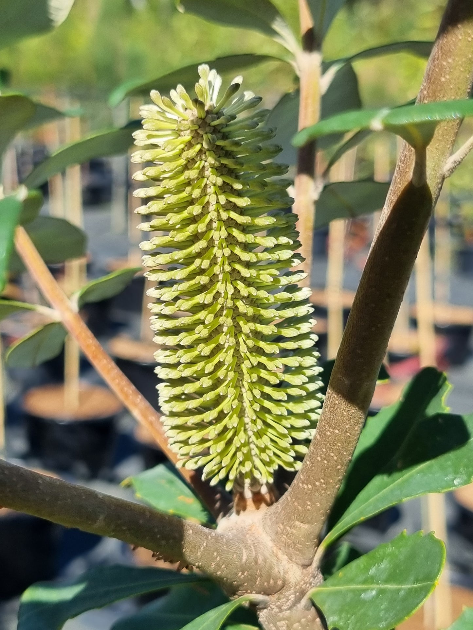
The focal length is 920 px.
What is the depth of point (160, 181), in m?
0.298
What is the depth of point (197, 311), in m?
0.309
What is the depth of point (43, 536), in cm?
95.4
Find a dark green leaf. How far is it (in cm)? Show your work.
Location: (187, 76)
Edge pixels: (110, 95), (282, 59)
Size in the image = √((282 - 110)² + (95 - 59)²) = 176 px
Actual size ≈ 6.4 cm
Depth = focal length × actual size / size in the image = 920 × 6.4 / 176 = 33.5 cm
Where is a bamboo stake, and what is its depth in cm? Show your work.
Location: (74, 271)
Edge pixels: (71, 413), (74, 118)
Size in the image = √((74 - 71)² + (413 - 118)²) = 295 px
Actual size ≈ 41.7 cm
Depth = focal length × actual size / size in the image = 920 × 41.7 / 295 = 130.0 cm
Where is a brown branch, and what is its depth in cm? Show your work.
Location: (103, 359)
Edge pixels: (17, 228), (214, 513)
Size in the image = √((214 - 17)² + (513 - 228)²) = 346 px
Actual size ≈ 12.5 cm
Depth = focal length × actual size / size in the image = 920 × 12.5 / 346 = 33.2 cm
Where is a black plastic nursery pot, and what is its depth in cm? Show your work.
Location: (71, 430)
Edge pixels: (22, 404), (113, 451)
Size in the image = √((113 - 22)² + (451 - 404)²) = 102 px
Actual size ≈ 13.5 cm
Depth = focal length × actual size / size in the image = 920 × 13.5 / 102 = 121.8 cm
